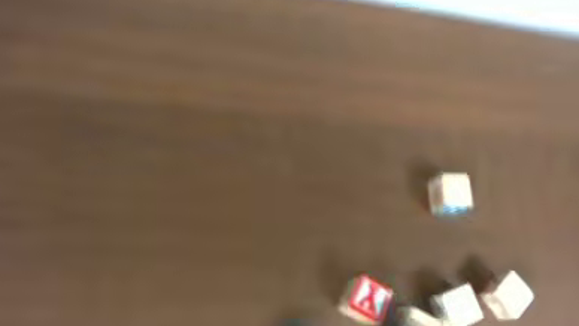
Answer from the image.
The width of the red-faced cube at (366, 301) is 1.5 inches.
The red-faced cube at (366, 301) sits 15.6 inches from the camera.
